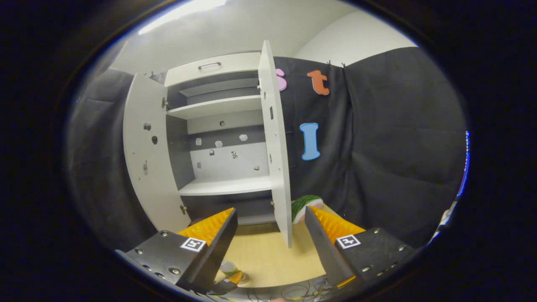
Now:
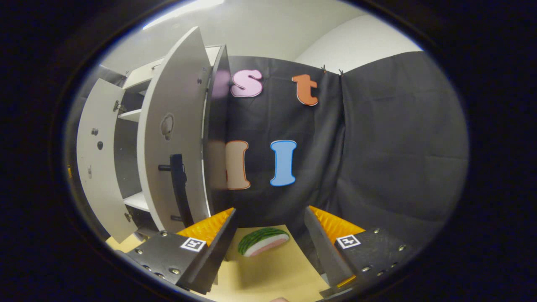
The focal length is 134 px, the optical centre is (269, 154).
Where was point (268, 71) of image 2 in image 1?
[288, 69]
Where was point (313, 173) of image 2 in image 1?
[333, 148]
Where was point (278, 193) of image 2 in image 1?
[309, 166]
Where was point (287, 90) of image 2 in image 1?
[305, 83]
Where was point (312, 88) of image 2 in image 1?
[323, 81]
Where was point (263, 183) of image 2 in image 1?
[297, 159]
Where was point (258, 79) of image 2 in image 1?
[282, 76]
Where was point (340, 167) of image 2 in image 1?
[352, 142]
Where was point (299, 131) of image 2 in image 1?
[318, 115]
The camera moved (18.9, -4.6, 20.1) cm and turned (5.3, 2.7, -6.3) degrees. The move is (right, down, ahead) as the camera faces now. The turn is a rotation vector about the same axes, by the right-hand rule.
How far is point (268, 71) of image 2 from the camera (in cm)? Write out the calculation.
Same point in image 1: (288, 69)
Lens distortion: too large to triangulate
Estimated depth ≈ 72.8 cm
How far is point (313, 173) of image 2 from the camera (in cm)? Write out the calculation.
Same point in image 1: (333, 148)
Lens distortion: too large to triangulate
Estimated depth ≈ 83.9 cm
